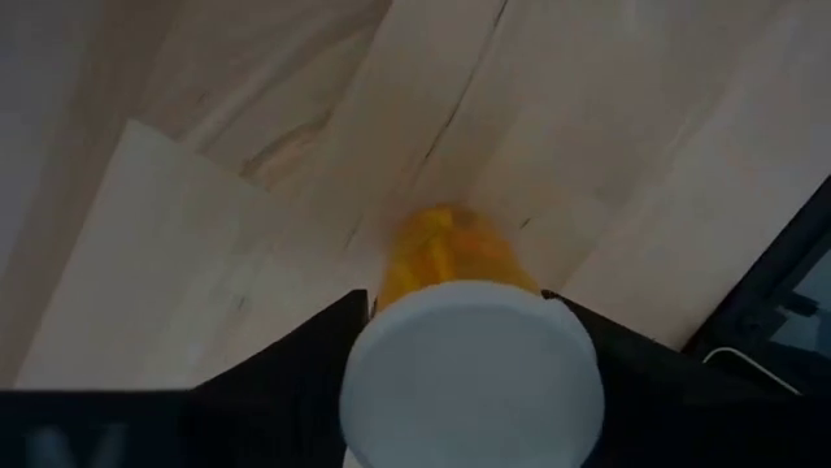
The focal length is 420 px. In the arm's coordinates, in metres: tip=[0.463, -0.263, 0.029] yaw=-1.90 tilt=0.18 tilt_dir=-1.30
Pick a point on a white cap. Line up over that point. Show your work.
White cap: at (471, 394)
Where the gripper would land: (457, 311)
Offset right in the picture: about -0.007 m, after correcting for the viewing angle (in raw pixels, the point is right of the landing spot)
Offset up in the picture: about 0.003 m
Picture right, in the arm's axes = (cos(yaw), sin(yaw)) = (cos(-1.90), sin(-1.90)) = (-0.323, -0.946)
Picture up, in the arm's axes = (-sin(yaw), cos(yaw)) = (0.946, -0.323)
Move = offset right * picture right + offset up * picture up = -0.007 * (-0.323, -0.946) + 0.003 * (0.946, -0.323) = (0.005, 0.006) m
New position = tip + move = (0.463, -0.263) + (0.005, 0.006) = (0.468, -0.257) m
Length of the move = sqrt(0.005^2 + 0.006^2) = 0.008 m
Already lined up (within 0.02 m)? 0.008 < 0.02, so yes
